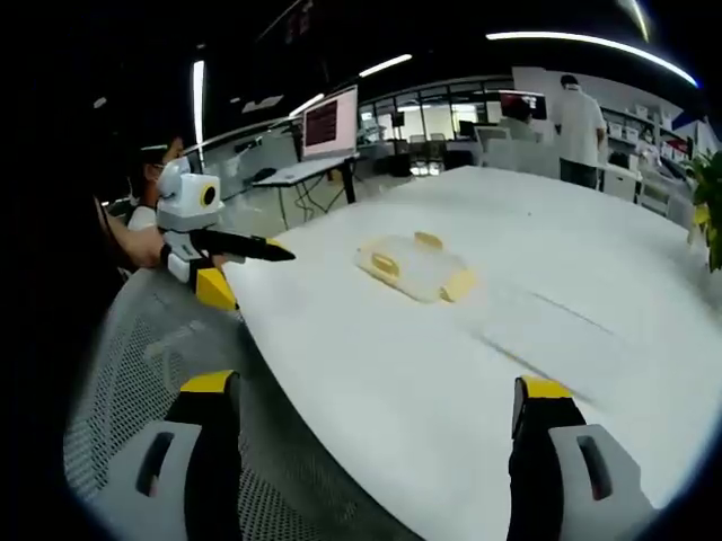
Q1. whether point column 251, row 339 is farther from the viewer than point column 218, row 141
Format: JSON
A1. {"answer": false}

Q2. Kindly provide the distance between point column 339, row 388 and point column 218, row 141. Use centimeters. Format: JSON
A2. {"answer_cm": 627.9}

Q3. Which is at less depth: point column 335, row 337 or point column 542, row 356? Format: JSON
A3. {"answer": "point column 542, row 356"}

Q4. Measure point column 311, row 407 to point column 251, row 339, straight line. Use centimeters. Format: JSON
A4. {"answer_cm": 16.2}

